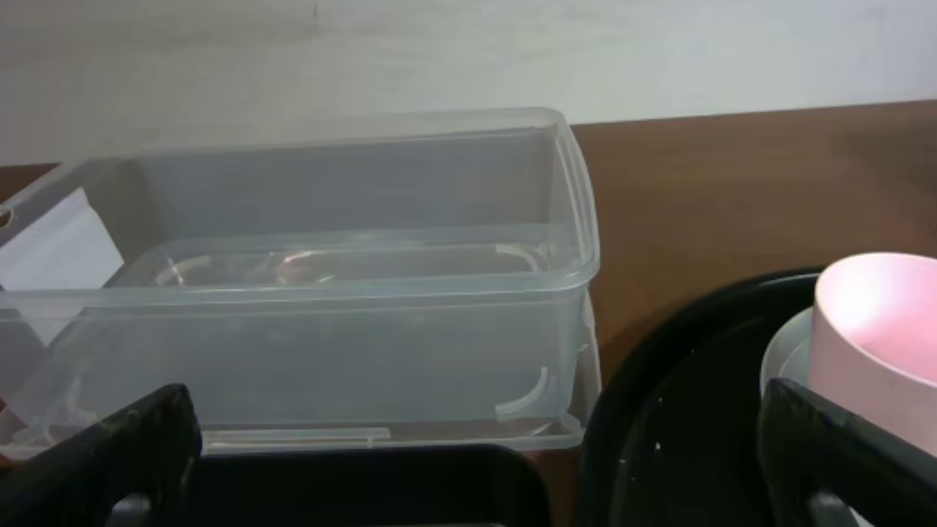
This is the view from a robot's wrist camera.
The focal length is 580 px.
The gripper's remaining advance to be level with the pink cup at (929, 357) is 11.7 centimetres.
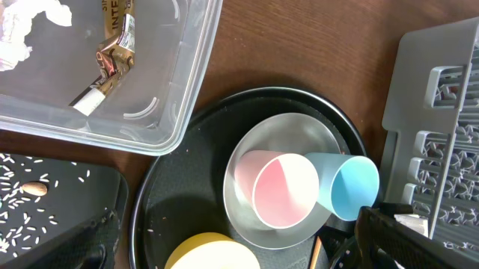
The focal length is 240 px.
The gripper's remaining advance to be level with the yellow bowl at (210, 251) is 11.1 centimetres.
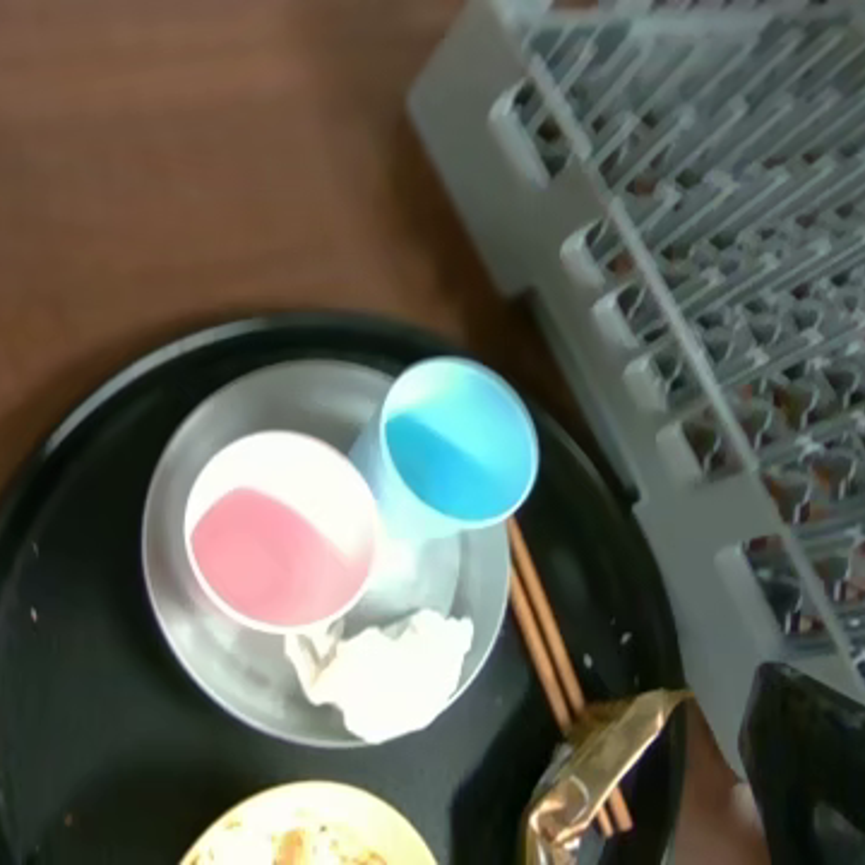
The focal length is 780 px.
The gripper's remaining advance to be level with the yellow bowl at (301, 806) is 14.3 centimetres.
